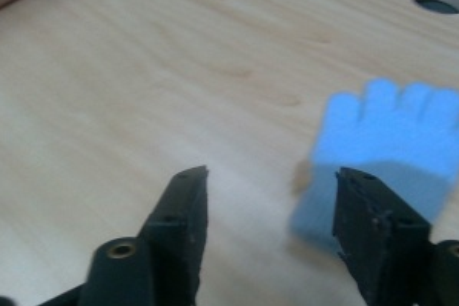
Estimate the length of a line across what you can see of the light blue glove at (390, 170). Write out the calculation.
True size ≈ 7.1 cm
Edges: (315, 145), (450, 190)
Size in the image = √((450 − 315)² + (190 − 145)²) = 142 px
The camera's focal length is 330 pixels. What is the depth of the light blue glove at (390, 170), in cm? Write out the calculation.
Depth = focal length × true size ÷ size in the image = 330 × 7.1 ÷ 142 = 16.5 cm
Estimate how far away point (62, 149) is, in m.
0.202
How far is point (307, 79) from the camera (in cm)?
22.4
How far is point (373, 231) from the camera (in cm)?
7.9
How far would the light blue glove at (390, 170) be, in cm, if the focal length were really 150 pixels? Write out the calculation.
Depth = focal length × true size ÷ size in the image = 150 × 7.1 ÷ 142 = 7.5 cm
